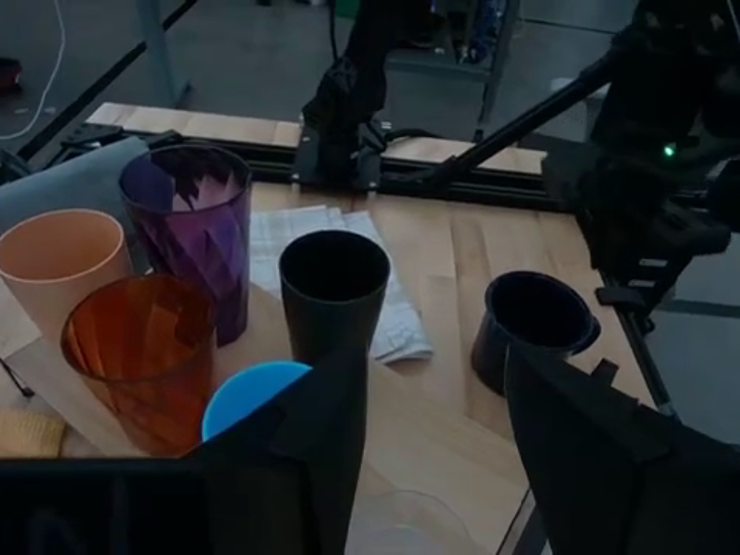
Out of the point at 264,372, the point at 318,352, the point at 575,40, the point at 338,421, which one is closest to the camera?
the point at 338,421

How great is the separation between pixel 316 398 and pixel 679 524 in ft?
0.162

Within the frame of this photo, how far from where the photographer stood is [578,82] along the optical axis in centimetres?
61.5

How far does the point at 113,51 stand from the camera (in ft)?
10.558

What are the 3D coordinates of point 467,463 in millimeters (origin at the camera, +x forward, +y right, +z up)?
(392, 78, -148)

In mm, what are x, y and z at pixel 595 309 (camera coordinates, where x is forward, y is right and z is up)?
(598, 279, -39)

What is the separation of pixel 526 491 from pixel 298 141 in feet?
2.077

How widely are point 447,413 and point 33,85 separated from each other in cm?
324.2

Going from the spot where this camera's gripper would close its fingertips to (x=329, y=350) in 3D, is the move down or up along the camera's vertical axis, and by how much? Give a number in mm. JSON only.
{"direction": "down", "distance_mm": 33}

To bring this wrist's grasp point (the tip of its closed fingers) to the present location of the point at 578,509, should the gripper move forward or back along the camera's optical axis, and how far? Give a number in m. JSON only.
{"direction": "back", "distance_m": 0.036}

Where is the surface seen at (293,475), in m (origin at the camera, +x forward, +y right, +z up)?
(0.056, -0.008, -0.022)

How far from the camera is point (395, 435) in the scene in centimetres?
40.6

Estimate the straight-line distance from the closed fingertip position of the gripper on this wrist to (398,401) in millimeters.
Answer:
333

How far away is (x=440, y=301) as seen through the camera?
58.3 centimetres

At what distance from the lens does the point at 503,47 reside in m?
2.307

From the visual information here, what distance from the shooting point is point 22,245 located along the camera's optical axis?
0.355 m

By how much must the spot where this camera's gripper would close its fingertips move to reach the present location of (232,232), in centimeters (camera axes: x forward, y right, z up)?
(26.6, -11.8, 5.3)

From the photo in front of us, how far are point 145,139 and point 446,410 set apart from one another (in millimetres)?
614

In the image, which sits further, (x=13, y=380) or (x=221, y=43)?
(x=221, y=43)

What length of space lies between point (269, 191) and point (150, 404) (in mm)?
440

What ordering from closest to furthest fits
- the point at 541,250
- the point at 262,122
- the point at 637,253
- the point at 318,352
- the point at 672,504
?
the point at 672,504, the point at 318,352, the point at 637,253, the point at 541,250, the point at 262,122

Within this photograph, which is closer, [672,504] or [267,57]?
[672,504]

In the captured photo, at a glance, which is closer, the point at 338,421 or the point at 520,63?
the point at 338,421

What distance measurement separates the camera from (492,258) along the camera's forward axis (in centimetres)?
65.4

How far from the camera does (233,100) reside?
2.882 metres

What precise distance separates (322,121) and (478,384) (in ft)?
1.304

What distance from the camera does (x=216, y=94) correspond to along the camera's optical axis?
2.922m
